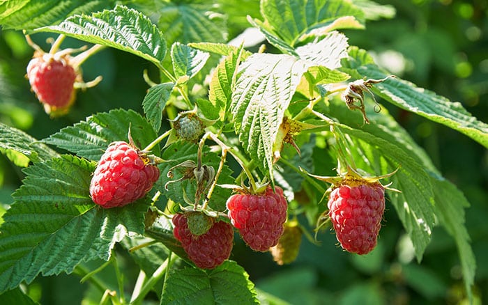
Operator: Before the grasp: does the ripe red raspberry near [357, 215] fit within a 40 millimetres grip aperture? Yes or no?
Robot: Yes
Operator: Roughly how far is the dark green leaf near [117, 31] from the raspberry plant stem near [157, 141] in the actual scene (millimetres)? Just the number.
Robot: 42
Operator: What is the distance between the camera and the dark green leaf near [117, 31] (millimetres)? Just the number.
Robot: 349
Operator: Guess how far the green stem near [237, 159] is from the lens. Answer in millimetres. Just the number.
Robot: 326
